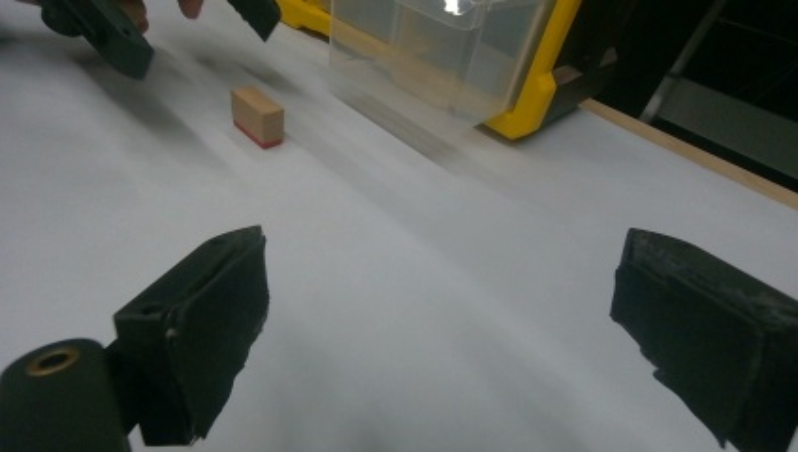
(1) Figure out the length of the block at (x=258, y=115). Report lengths in metres. Return JSON.
Solution: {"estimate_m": 0.039}
(2) I'm curious how wide the block at (x=258, y=115) is. Report lengths in metres. Return JSON.
Solution: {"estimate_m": 0.025}
